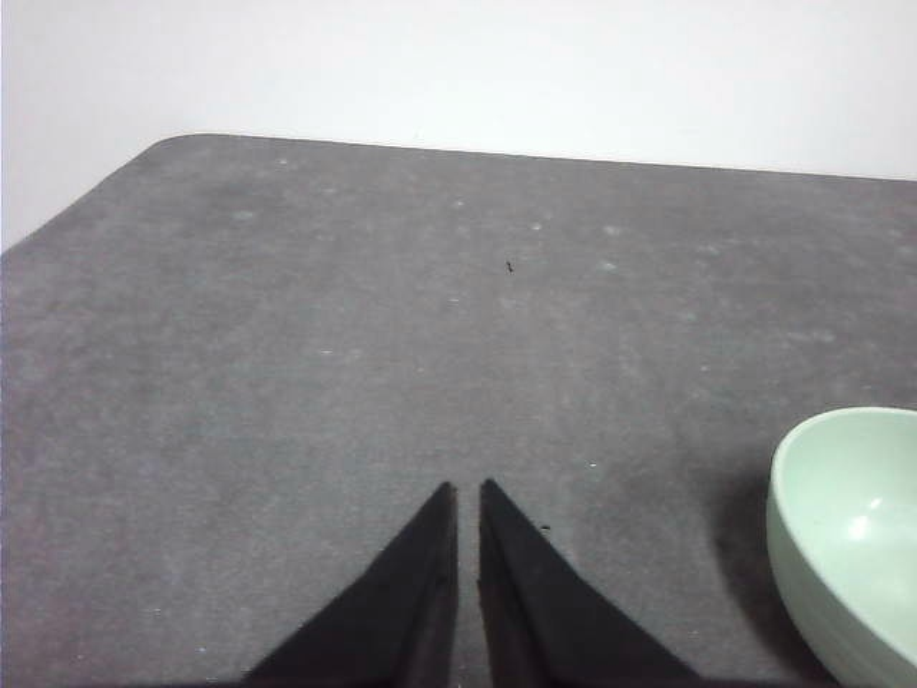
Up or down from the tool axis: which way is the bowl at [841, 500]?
down
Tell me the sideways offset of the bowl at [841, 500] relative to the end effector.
right by 15.3 cm
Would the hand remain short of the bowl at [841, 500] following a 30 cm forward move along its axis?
no
